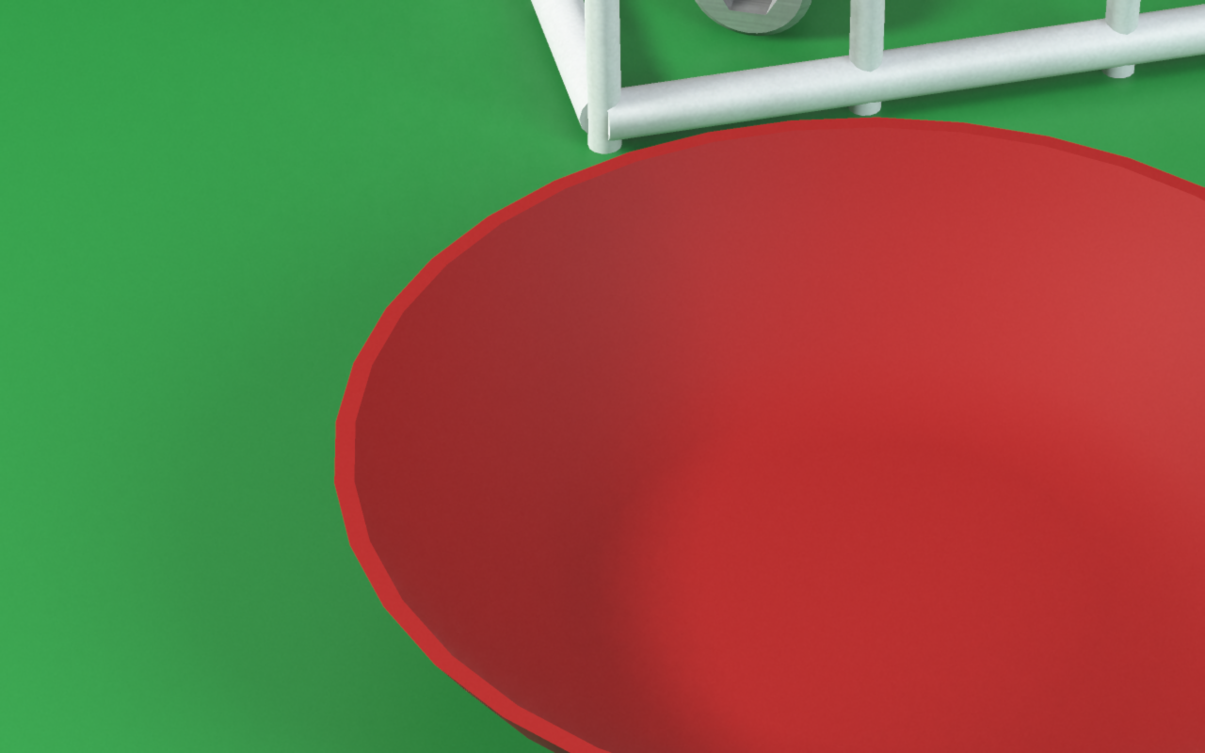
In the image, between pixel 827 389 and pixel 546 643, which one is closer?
pixel 546 643

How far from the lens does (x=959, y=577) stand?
0.57 m

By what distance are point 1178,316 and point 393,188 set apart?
15.1cm

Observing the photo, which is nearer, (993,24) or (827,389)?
(827,389)

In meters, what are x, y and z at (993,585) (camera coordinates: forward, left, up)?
(0.567, -0.061, -0.033)

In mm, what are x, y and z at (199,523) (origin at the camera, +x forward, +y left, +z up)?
(588, 65, -24)

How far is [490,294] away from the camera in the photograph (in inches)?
23.15

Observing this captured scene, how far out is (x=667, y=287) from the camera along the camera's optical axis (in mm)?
605

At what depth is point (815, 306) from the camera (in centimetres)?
60.9

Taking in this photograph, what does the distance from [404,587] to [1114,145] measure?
200mm

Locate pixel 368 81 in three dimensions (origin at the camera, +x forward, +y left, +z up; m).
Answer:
(0.688, 0.044, 0.056)

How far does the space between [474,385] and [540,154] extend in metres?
0.10

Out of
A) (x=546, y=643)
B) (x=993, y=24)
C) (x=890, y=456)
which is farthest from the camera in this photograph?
(x=993, y=24)

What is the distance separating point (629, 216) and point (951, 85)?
0.10 m

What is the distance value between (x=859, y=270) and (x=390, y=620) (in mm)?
103

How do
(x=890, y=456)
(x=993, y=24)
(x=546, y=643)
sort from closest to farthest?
(x=546, y=643)
(x=890, y=456)
(x=993, y=24)

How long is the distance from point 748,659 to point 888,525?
0.04 m

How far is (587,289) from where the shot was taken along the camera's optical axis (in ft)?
1.97

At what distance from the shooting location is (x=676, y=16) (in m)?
0.70

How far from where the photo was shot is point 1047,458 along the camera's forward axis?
591mm

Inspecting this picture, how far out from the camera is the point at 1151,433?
58.7cm

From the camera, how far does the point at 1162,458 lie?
1.916ft
